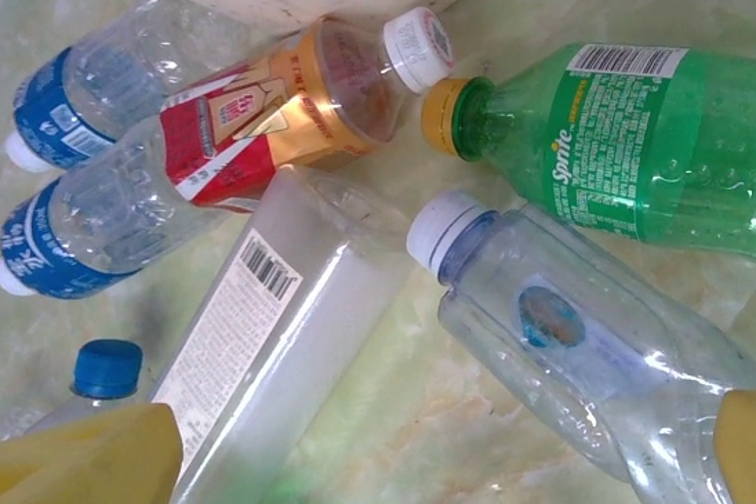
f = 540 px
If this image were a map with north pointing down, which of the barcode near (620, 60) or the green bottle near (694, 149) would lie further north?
the green bottle
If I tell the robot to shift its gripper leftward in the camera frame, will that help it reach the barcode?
no
